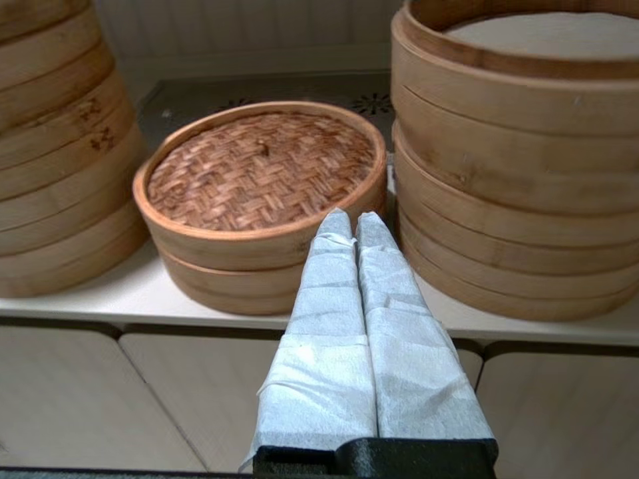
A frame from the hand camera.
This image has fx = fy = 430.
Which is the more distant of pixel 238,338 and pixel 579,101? pixel 238,338
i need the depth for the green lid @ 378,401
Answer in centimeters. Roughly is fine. I'd need a view that shows the green lid, and this one doesn't.
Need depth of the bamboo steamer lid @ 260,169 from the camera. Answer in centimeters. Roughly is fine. ~46 cm
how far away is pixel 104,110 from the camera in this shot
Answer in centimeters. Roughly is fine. ~46 cm
